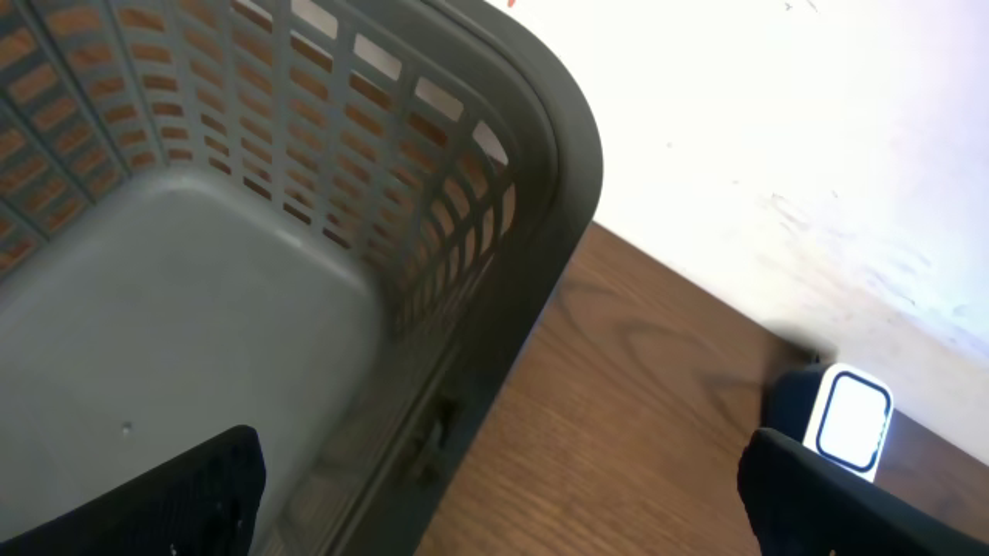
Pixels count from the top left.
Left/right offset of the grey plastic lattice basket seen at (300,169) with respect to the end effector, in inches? Left 5.4 in
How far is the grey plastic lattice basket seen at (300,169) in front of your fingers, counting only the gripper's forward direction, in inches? 10.9 in
